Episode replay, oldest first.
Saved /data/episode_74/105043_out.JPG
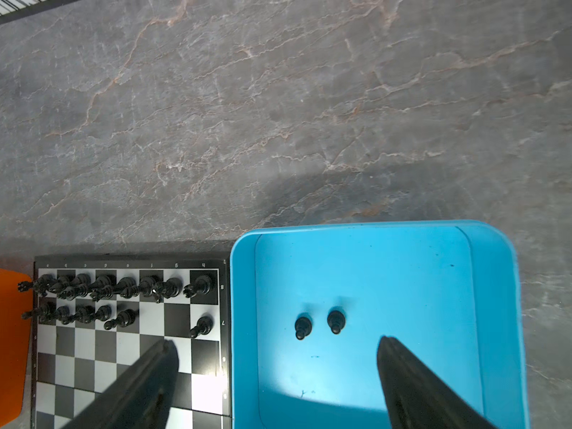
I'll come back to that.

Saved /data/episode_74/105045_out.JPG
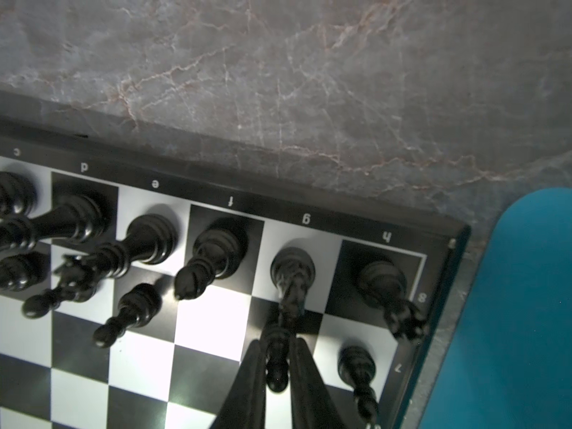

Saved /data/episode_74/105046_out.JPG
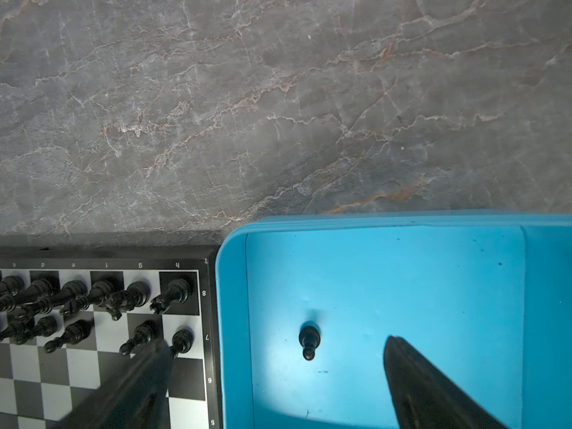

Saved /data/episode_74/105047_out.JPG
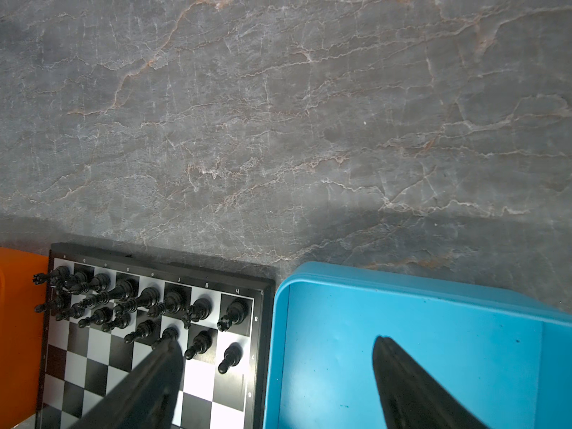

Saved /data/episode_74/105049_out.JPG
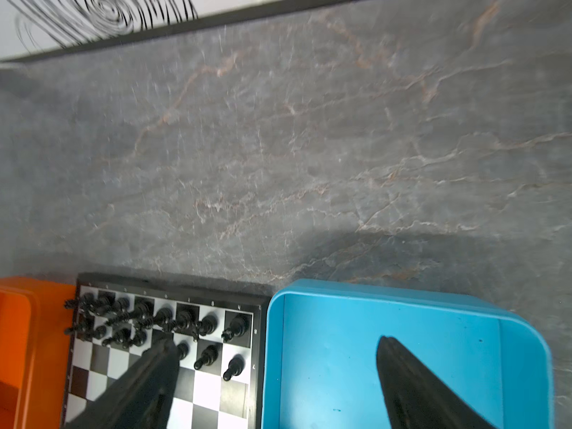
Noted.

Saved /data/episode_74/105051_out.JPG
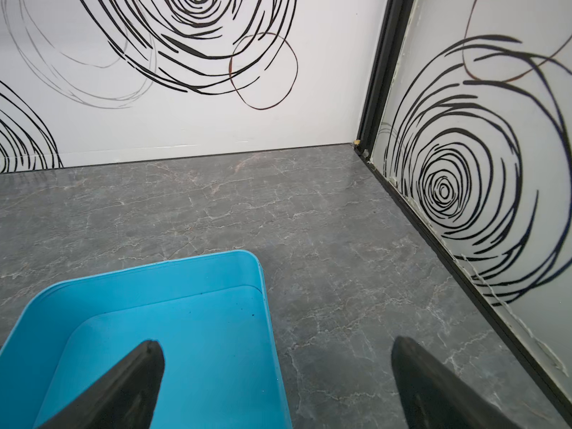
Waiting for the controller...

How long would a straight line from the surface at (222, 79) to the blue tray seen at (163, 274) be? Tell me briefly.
Close to 0.34 metres.
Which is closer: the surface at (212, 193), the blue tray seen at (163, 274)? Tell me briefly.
the blue tray seen at (163, 274)
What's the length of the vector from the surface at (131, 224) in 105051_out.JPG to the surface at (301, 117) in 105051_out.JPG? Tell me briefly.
0.35 metres
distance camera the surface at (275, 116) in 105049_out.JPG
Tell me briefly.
It's roughly 0.28 metres from the lens.
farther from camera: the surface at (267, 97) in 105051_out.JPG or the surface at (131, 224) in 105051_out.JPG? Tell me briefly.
The surface at (267, 97) in 105051_out.JPG, it's more distant.
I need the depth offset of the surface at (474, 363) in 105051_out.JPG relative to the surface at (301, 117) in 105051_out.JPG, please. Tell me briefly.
-0.27 metres.
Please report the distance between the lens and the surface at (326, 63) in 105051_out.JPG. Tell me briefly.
0.43 metres or so.
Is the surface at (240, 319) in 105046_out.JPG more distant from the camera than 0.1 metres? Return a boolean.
True
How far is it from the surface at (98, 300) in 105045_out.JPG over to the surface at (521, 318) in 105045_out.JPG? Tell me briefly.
About 0.17 metres apart.
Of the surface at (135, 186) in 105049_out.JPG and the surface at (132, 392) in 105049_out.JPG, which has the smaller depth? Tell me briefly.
Pretty sure it's the surface at (132, 392) in 105049_out.JPG.
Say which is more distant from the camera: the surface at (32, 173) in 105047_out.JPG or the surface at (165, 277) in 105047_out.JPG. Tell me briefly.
The more distant is the surface at (32, 173) in 105047_out.JPG.
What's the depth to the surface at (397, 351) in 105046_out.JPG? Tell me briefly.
About 0.09 metres from the camera.
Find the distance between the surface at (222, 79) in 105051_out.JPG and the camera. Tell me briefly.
Roughly 0.42 metres.
